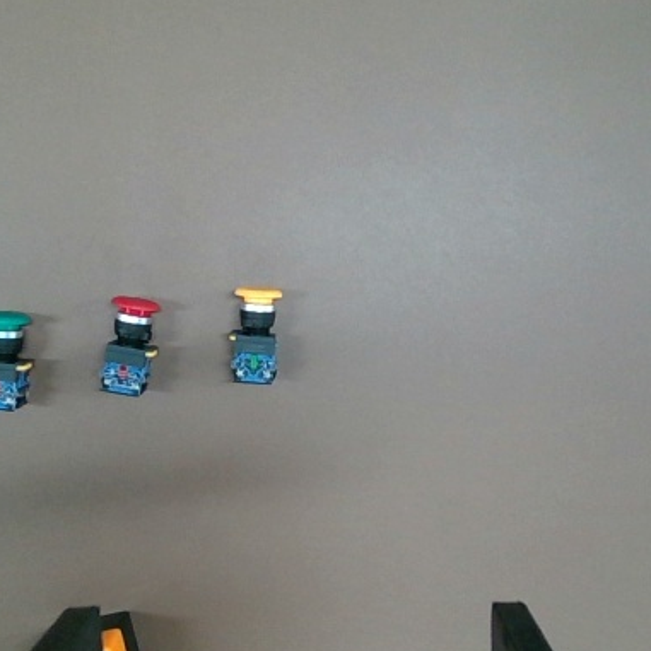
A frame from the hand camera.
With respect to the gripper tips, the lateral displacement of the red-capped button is 15.4 cm left.
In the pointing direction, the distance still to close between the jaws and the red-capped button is 37.6 cm.
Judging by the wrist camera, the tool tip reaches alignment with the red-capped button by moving up.
